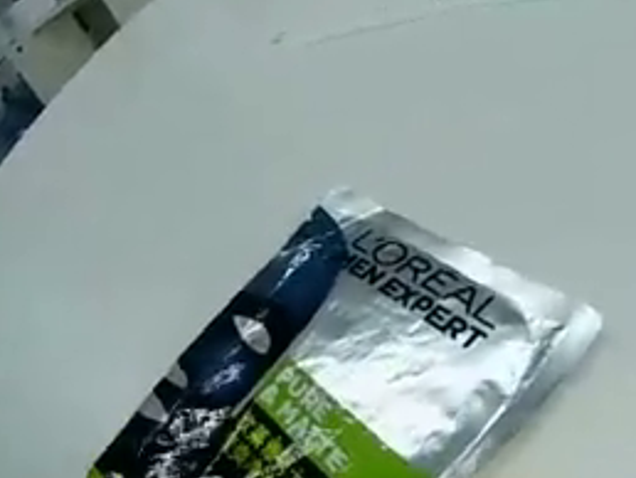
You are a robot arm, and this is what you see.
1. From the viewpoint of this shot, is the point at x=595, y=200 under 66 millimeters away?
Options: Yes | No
No
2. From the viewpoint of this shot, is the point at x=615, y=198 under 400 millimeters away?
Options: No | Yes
Yes
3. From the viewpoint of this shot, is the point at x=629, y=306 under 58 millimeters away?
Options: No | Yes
No
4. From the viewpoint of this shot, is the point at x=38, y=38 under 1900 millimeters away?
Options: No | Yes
No
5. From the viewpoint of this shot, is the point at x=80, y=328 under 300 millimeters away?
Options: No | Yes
Yes
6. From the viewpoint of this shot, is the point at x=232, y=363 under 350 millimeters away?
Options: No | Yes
Yes
